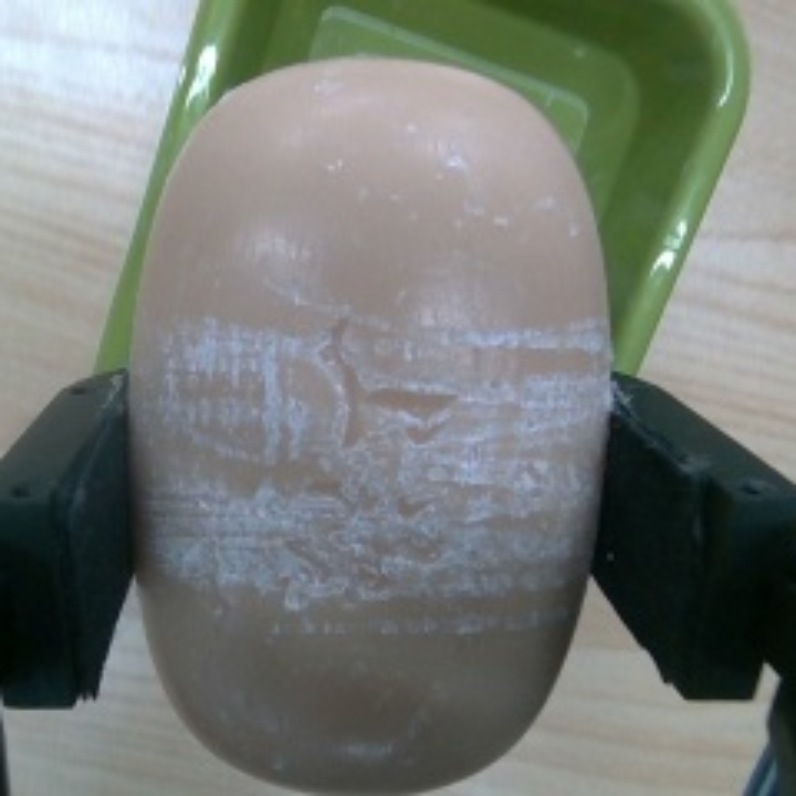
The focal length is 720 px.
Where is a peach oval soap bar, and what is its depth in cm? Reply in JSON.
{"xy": [369, 359], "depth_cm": 6.7}
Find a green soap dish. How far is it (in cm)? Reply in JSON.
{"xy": [628, 67], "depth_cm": 13.9}
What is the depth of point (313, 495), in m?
0.071
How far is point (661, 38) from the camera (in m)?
0.129
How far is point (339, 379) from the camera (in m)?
0.068
